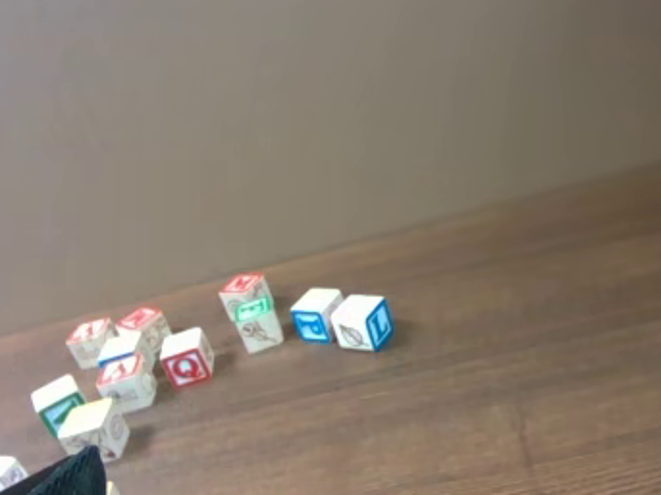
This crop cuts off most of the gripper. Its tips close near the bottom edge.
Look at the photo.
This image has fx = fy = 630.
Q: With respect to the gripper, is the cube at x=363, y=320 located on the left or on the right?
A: left
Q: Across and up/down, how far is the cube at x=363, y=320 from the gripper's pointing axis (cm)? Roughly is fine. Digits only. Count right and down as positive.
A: (-3, 15)
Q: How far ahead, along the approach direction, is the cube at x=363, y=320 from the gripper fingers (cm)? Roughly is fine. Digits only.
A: 31
